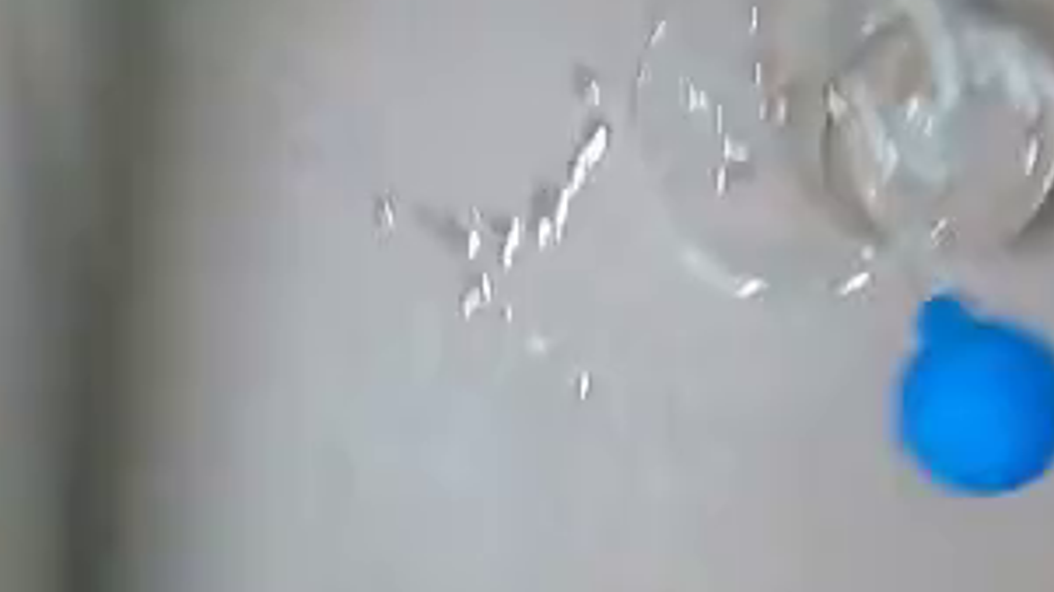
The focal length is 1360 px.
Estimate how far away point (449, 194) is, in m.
0.550
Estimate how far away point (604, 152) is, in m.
0.514
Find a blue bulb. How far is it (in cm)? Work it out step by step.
Pixel: (985, 397)
Edges: (954, 490), (1010, 323)
Size in pixels = sqrt((1010 - 954)^2 + (490 - 323)^2) = 176 px
Physical size ≈ 3.3 cm
Distance from the camera = focal length * physical size / size in pixels = 1360 * 3.3 / 176 = 25.5 cm
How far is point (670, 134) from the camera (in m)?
0.500
